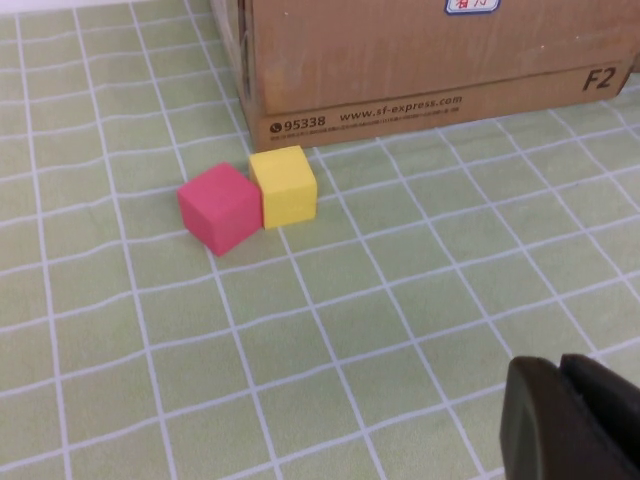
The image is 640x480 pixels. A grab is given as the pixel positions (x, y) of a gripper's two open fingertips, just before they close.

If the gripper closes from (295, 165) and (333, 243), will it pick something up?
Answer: No

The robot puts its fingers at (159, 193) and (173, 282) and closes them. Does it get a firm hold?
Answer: No

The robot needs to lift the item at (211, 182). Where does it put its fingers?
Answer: [[171, 200], [212, 273]]

